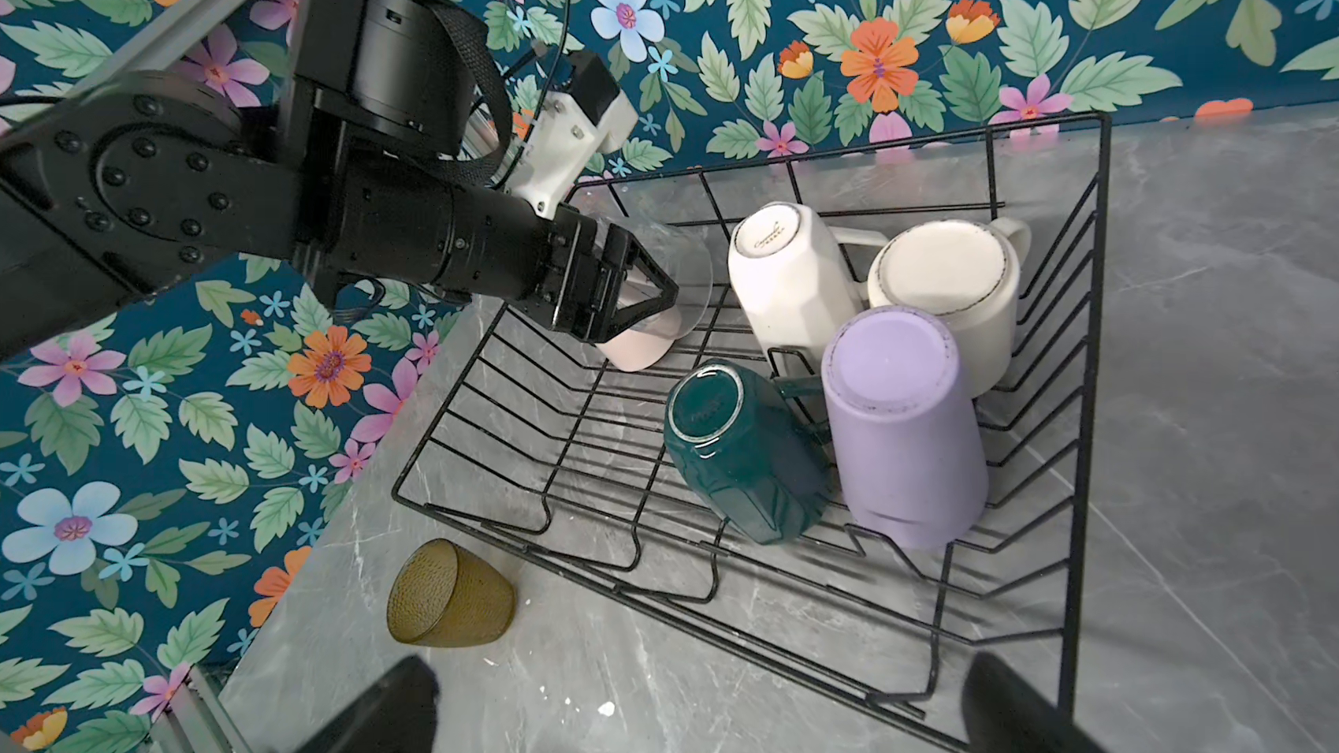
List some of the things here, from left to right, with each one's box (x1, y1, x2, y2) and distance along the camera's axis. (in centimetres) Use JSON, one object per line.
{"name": "brown cup", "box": [386, 539, 516, 647], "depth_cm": 40.9}
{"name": "dark green mug", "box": [664, 359, 830, 544], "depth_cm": 28.5}
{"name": "white mug", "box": [728, 202, 889, 370], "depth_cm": 33.6}
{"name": "purple mug", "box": [822, 306, 989, 550], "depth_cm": 25.1}
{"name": "white mug", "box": [867, 218, 1030, 397], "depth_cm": 30.2}

